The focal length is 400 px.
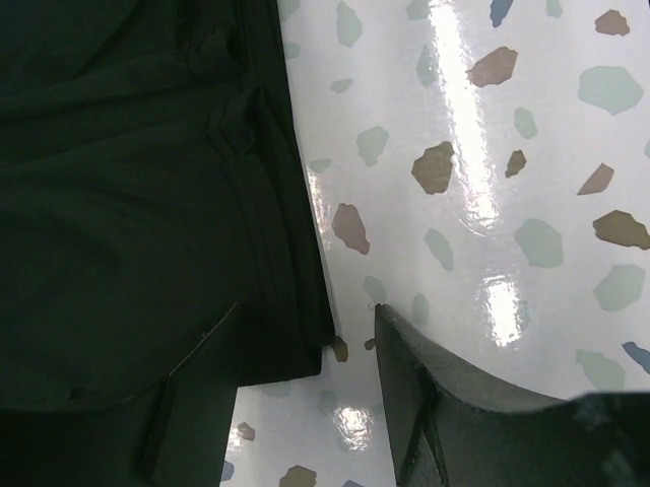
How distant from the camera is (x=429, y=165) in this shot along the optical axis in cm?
14.8

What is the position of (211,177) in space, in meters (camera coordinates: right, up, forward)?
(-0.048, 0.028, 0.158)

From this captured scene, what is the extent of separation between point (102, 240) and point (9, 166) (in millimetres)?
57

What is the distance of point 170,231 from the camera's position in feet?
0.534

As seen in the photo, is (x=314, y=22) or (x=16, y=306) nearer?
(x=314, y=22)

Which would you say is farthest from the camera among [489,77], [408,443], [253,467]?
[253,467]

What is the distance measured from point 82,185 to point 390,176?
0.427 feet

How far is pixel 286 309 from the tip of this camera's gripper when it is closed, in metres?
0.011

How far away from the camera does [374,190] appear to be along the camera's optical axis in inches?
5.97

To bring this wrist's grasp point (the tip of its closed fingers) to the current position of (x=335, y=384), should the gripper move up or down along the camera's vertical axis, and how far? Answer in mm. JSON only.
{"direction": "down", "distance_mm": 30}

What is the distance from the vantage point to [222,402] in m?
0.114

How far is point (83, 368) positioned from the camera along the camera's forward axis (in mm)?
170

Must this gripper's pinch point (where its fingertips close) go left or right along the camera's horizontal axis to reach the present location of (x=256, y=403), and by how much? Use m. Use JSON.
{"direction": "left", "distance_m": 0.023}

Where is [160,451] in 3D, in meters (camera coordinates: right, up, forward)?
(-0.031, -0.038, 0.072)

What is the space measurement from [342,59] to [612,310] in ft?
0.445

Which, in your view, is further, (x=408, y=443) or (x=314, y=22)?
(x=314, y=22)

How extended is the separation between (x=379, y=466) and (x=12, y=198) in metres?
0.193

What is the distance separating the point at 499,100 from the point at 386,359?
10.1 cm

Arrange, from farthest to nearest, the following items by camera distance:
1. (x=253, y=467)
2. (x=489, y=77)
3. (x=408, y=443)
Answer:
(x=253, y=467), (x=489, y=77), (x=408, y=443)

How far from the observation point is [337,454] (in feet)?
0.517

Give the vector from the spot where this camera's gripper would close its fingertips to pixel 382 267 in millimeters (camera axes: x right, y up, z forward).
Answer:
(28, 17, 4)

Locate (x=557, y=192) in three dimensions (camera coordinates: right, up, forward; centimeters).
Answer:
(8.1, 2.0, 14.1)

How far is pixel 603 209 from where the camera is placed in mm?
138

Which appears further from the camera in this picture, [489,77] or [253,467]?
[253,467]

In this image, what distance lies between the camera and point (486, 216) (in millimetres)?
145

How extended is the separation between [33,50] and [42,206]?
0.069m

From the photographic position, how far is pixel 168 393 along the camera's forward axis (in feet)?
0.248
